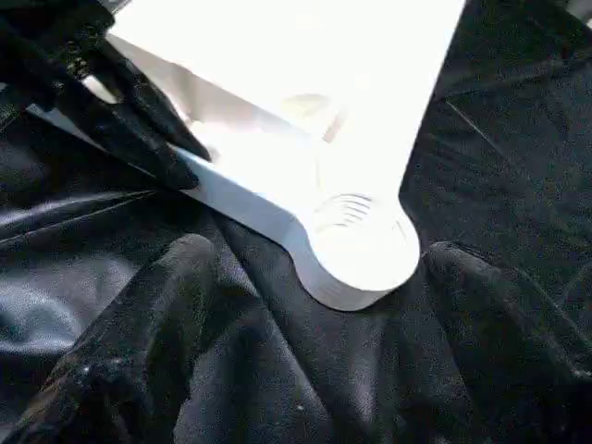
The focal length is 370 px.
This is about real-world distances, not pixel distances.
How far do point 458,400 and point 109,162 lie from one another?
0.651 ft

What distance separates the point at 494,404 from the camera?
6.9cm

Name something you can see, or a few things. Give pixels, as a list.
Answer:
- socket (356, 244)

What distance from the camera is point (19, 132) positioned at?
18.1cm

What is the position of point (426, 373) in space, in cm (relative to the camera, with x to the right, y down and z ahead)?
(5.9, 6.6, 16.1)

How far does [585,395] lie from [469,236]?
0.173 m

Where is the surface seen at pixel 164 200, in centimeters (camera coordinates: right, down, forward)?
(-6.4, -1.2, 18.0)

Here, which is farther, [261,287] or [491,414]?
[261,287]

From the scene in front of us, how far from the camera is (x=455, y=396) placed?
158mm

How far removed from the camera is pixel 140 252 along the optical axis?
0.162m

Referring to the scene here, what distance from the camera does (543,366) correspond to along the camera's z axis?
0.060 m

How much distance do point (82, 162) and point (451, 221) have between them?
20.5 cm

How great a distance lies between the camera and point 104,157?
0.605 ft

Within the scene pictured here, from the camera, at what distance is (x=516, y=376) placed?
0.213ft

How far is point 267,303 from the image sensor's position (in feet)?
0.540

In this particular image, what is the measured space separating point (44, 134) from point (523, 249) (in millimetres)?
274
